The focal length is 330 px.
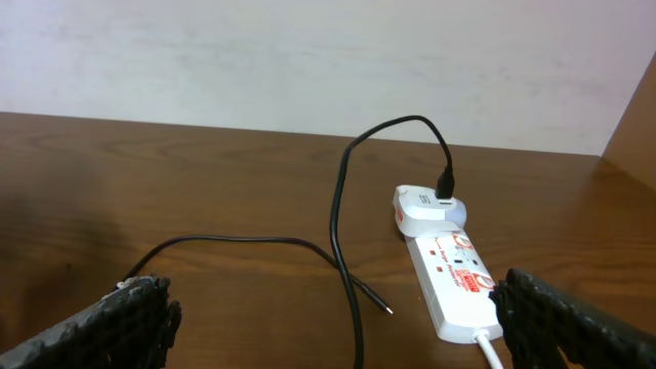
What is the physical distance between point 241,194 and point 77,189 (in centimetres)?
19.8

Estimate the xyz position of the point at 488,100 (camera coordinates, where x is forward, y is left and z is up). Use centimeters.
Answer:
(58.5, -29.0, 14.5)

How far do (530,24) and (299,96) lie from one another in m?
0.387

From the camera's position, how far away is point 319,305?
0.943ft

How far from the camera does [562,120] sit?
1.989 ft

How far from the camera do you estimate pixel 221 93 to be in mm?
566

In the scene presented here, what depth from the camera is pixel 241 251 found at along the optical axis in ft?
1.098

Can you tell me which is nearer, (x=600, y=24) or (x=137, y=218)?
(x=137, y=218)

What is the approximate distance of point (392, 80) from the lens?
0.561 m

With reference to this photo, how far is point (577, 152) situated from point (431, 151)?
314 mm

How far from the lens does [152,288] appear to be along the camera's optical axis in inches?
3.37

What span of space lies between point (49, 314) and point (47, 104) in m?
0.478

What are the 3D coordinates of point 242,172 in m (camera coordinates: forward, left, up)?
(0.466, 0.115, 0.014)

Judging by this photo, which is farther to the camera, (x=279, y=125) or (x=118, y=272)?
(x=279, y=125)

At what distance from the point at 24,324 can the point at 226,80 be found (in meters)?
0.416

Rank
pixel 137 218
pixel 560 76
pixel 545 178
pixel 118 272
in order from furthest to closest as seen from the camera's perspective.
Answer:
pixel 560 76, pixel 545 178, pixel 137 218, pixel 118 272

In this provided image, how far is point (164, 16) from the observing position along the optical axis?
505mm

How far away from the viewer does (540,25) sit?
0.524 m

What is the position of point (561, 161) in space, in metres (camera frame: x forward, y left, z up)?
(0.577, -0.414, 0.037)

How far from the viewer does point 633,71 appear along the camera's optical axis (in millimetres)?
561

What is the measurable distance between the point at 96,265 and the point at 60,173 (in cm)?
20.1

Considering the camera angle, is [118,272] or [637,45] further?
[637,45]

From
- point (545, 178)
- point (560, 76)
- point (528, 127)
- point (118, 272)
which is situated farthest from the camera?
point (528, 127)
